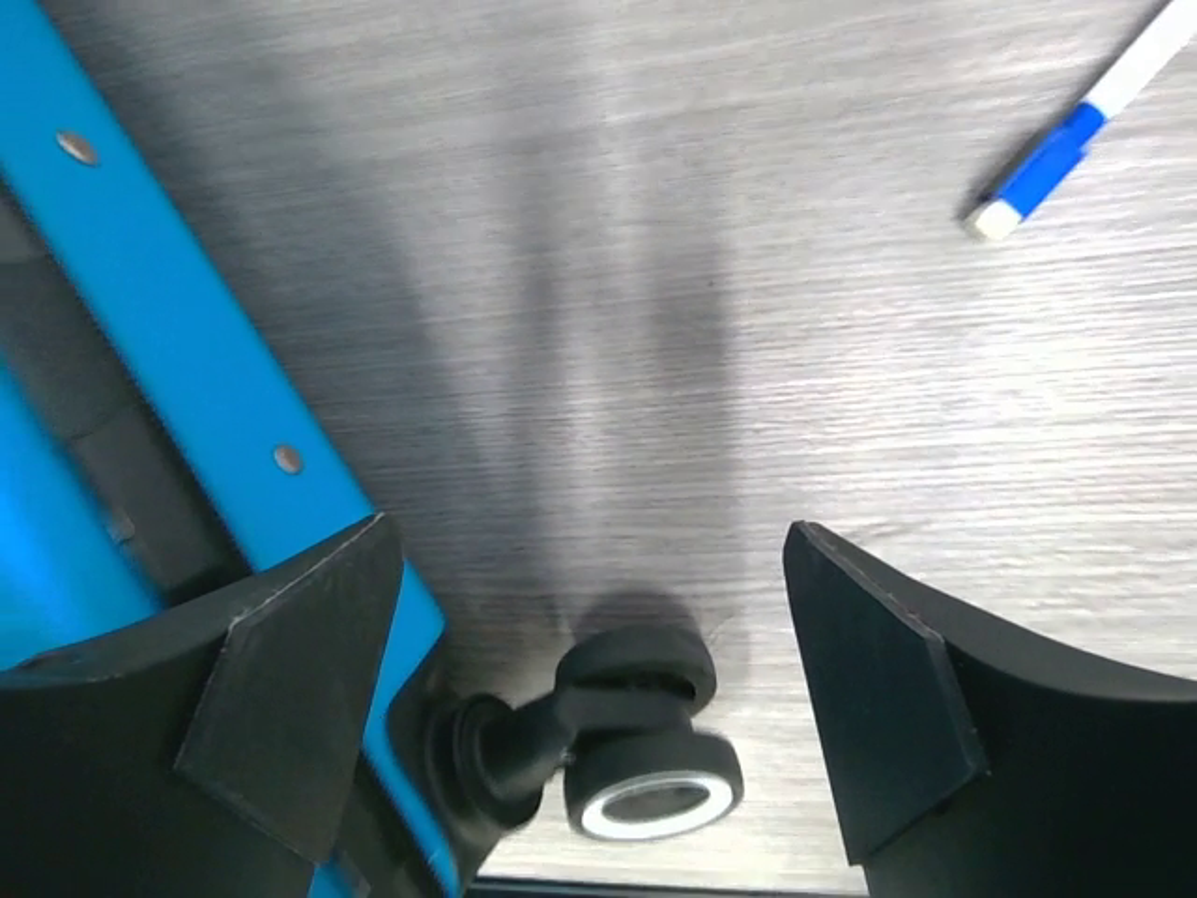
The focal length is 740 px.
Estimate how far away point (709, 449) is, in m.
0.241
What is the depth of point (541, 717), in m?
0.218
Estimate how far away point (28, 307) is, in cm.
14.8
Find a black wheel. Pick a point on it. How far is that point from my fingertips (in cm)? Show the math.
Where the fingertips would meet: at (587, 536), depth ≈ 14.9 cm
Black wheel: at (663, 784), depth ≈ 20.9 cm
Forward = object depth − fingertip depth = 20.9 − 14.9 = 6.0 cm
Right of the fingertips ≈ 2.0 cm
Down from the fingertips ≈ 7.8 cm
Distance = √(forward² + right² + down²) = √(6.0² + 2.0² + 7.8²) = 10.0 cm
